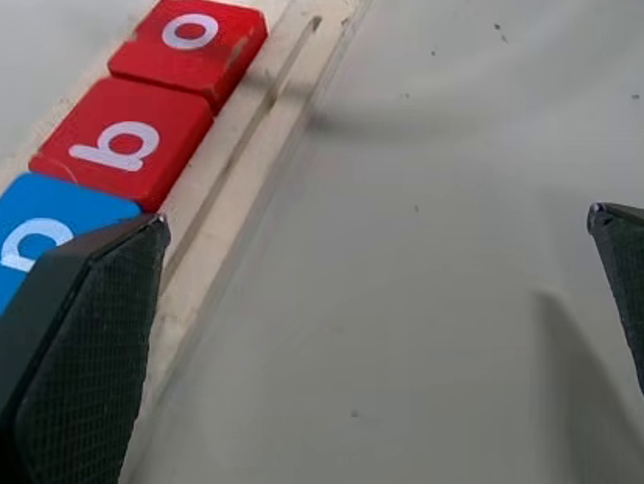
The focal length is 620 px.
**Compute the depth of the spot at pixel (335,159) in camera coordinates.**
About 5.4 inches.

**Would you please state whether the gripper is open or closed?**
The gripper is open.

**The spot at pixel (143,344) or the spot at pixel (7,139), which one's closer?**
The spot at pixel (143,344).

**I'd like to know the distance between the spot at pixel (143,344) and the spot at pixel (7,139).**
About 3.4 inches.

**From the camera's viewpoint, is the wooden tray seen at (273,81) closer in than the spot at pixel (52,204)? True or false?**
False.

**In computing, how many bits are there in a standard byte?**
Eight bits.

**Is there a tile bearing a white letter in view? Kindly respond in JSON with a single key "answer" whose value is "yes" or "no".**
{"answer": "yes"}

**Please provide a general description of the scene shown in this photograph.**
The photograph shows a pale, smooth surface with a few dark specks, viewed from between two dark, textured gripper fingers. On the left, a light wooden holder with a groove along it carries a row of coloured tiles marked with white lowercase letters. Two of the visible tiles are red and one is blue.

